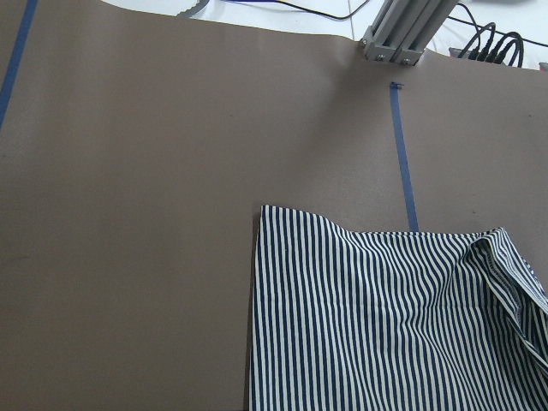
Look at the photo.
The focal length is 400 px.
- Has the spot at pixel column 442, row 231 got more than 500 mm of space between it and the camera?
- No
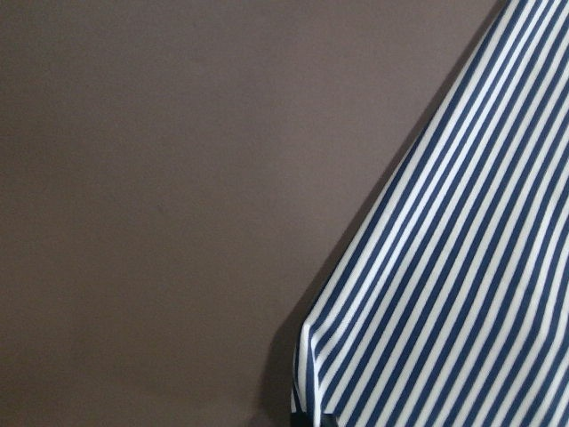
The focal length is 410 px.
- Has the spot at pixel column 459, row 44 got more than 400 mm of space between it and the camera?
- No
